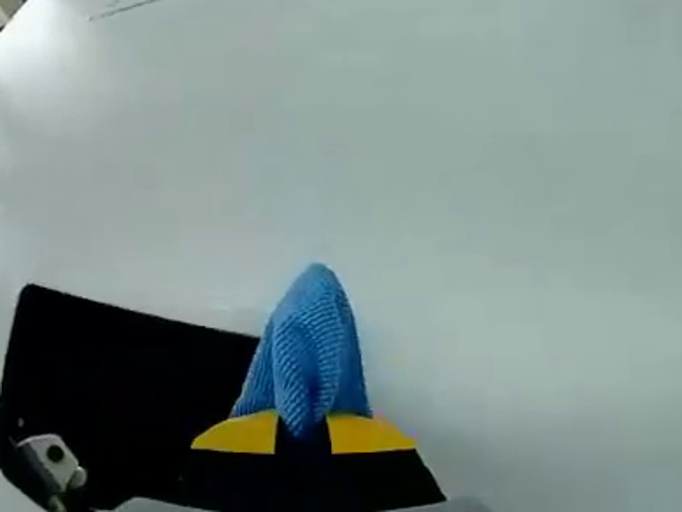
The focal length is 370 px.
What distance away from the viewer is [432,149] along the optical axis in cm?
20.2

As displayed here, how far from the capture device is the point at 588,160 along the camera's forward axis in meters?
0.193

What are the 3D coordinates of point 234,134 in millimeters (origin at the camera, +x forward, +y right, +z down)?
(218, -66, -78)

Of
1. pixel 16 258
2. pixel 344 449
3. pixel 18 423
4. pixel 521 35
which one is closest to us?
pixel 344 449

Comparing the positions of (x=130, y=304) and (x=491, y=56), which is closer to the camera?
(x=130, y=304)

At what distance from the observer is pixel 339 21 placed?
24.8 centimetres

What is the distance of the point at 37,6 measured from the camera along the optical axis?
1.357 feet

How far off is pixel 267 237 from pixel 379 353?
0.083 metres

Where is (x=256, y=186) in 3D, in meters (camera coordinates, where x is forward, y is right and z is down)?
(0.203, -0.047, -0.040)

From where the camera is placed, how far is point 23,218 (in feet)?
0.715

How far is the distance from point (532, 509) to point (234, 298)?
0.194m

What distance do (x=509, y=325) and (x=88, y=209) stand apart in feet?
0.886

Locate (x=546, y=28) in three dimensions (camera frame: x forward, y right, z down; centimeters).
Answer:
(23.6, 18.6, -18.8)

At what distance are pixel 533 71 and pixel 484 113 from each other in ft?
0.229

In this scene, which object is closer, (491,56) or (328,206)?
(328,206)

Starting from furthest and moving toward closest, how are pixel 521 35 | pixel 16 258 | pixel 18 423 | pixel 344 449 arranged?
pixel 521 35
pixel 16 258
pixel 18 423
pixel 344 449

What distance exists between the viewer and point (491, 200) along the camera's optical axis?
0.189 meters

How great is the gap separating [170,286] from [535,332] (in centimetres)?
19.5

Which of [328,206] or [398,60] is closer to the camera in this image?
[328,206]

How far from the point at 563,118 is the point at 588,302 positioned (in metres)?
0.123

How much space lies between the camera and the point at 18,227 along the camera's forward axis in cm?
21.6

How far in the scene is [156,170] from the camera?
214mm

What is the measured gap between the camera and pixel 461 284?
0.176 m
